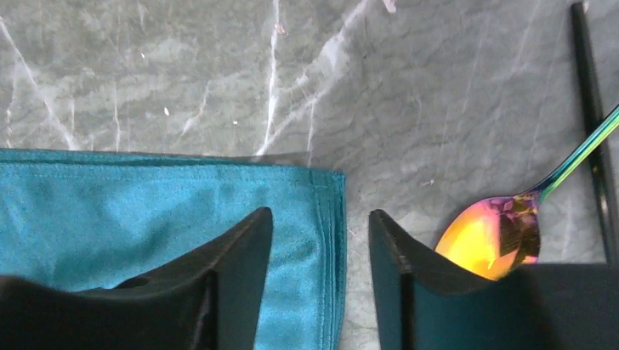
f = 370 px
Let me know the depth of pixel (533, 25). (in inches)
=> about 5.7 in
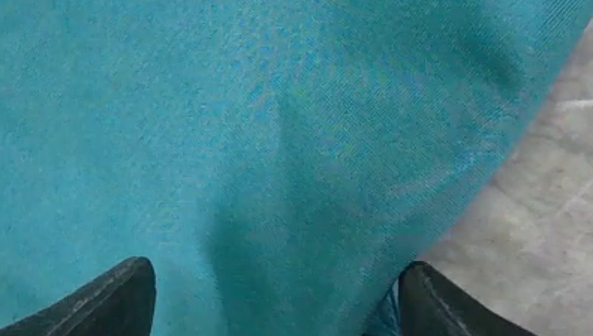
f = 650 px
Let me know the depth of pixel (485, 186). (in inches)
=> about 6.3 in
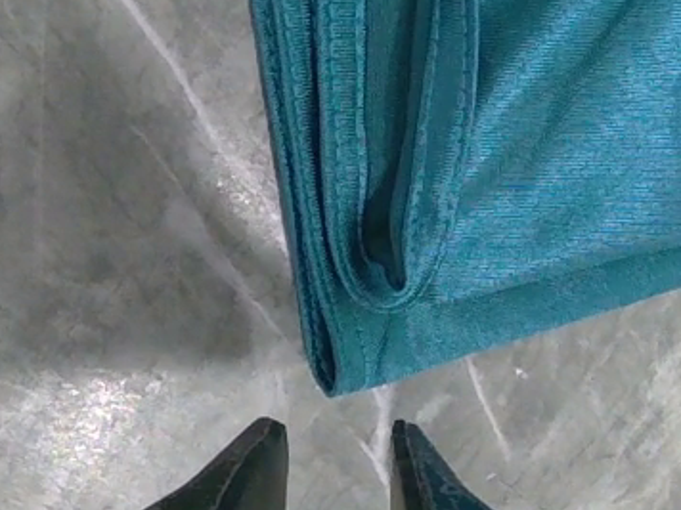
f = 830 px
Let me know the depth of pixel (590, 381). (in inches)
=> about 8.0 in
